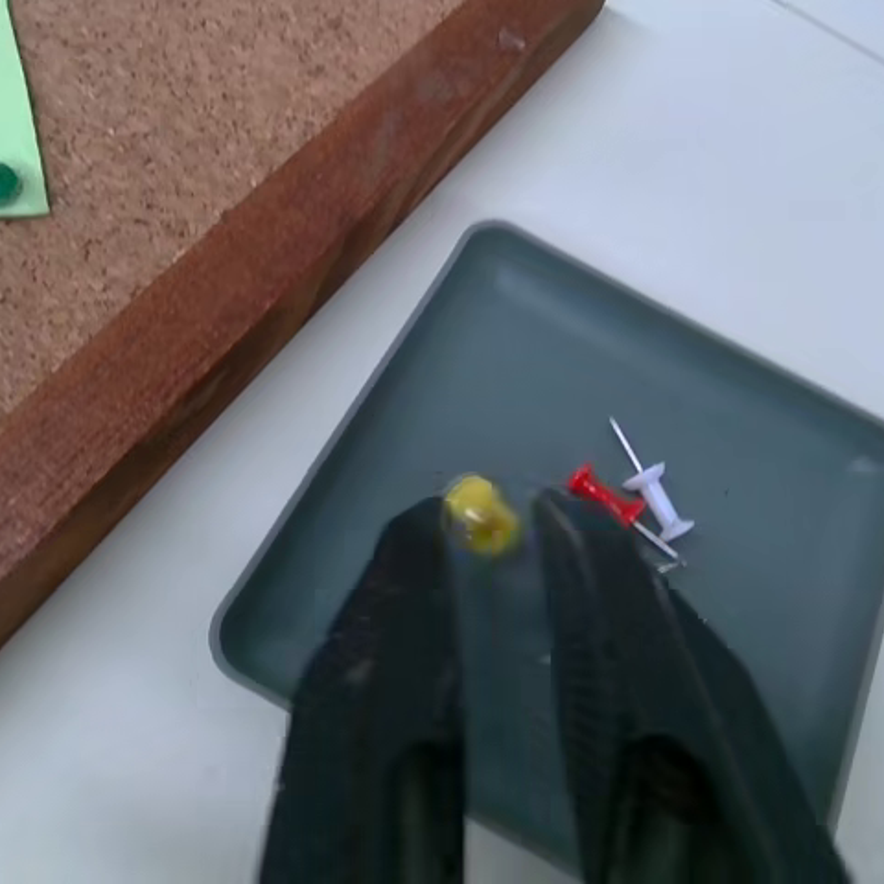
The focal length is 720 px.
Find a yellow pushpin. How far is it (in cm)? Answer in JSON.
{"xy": [479, 520], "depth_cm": 10.5}
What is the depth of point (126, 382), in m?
0.109
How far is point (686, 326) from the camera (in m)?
0.138
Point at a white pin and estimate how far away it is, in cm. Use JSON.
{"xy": [647, 483], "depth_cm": 12.9}
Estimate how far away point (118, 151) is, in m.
0.127
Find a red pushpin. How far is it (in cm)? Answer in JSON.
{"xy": [586, 479], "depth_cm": 12.7}
